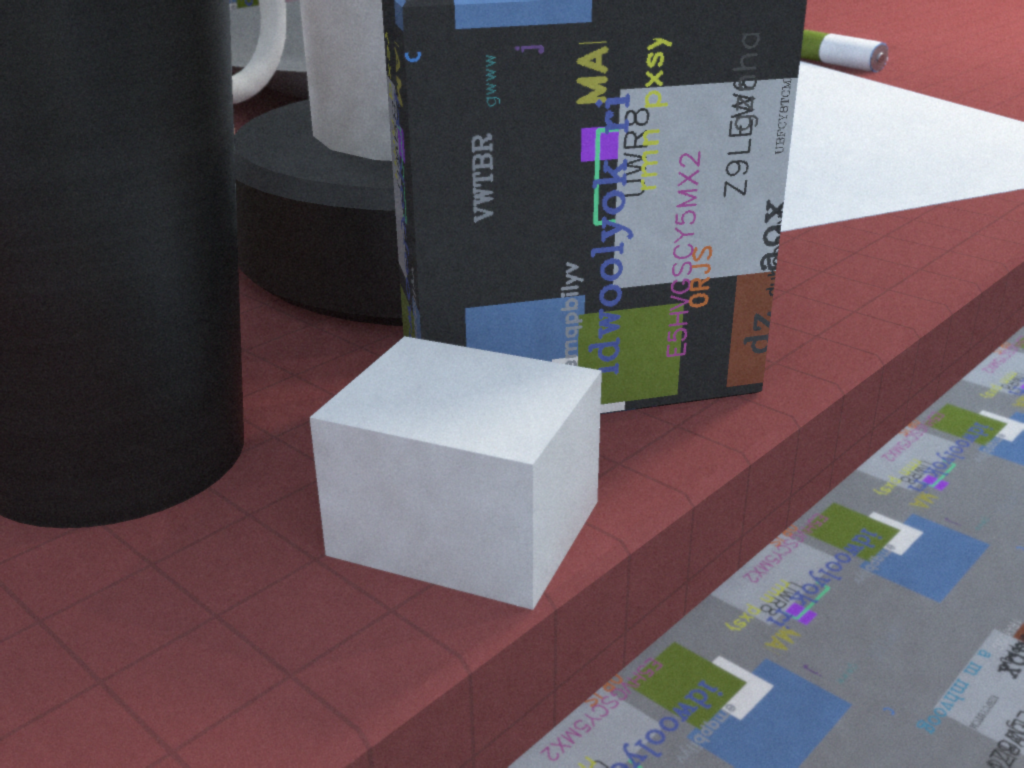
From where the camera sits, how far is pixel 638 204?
7.74 inches

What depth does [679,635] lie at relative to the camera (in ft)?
4.142

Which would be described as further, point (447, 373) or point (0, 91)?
point (447, 373)

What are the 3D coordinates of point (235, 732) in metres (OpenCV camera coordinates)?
(-0.038, 0.047, 0.141)

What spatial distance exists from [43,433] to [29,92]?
57 millimetres

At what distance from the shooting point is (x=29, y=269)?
15.6 cm

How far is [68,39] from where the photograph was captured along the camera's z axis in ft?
0.466

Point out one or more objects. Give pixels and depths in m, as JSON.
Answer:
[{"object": "block", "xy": [460, 467], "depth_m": 0.156}]

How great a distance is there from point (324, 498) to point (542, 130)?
0.075 m

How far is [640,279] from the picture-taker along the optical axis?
0.204 metres

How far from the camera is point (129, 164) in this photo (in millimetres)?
155

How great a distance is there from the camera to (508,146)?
0.608ft

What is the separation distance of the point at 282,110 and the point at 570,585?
0.647ft

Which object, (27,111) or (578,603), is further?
(578,603)

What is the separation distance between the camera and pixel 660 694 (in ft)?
3.859

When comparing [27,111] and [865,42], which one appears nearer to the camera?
[27,111]

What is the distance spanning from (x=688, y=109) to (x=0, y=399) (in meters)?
0.129

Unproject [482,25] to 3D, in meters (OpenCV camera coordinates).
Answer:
(-0.005, -0.060, 0.175)
